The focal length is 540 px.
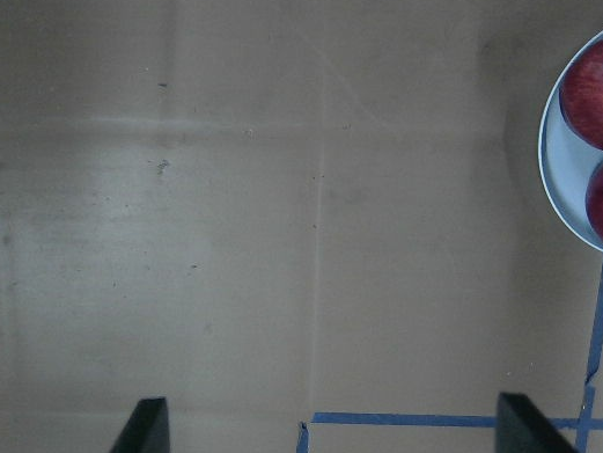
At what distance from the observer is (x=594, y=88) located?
33.7cm

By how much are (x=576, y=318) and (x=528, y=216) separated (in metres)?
0.095

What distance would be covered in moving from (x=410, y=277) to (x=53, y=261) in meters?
0.279

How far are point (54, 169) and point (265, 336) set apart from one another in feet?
0.679

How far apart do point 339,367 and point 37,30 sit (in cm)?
34.3

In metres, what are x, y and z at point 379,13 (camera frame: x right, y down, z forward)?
(0.055, -0.152, 0.381)

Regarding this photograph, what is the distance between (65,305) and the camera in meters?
0.423

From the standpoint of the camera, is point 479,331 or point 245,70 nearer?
point 245,70

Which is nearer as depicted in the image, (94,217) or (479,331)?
(94,217)

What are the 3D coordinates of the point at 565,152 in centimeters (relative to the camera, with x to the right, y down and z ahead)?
(19.4, -5.4, 39.8)

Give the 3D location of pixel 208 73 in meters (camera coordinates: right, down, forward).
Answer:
(-0.067, -0.111, 0.388)

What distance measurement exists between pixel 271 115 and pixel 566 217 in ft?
0.750

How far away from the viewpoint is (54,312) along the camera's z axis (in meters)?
0.424

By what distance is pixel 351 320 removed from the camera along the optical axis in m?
0.431

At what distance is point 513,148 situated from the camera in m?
0.404

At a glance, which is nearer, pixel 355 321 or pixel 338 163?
pixel 338 163

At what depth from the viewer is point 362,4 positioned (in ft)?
1.246

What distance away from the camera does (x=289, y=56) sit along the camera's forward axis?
15.21 inches

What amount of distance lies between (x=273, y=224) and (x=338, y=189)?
2.21 inches

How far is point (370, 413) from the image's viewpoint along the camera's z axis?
44.9 cm

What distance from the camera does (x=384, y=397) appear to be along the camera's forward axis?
44.6 centimetres
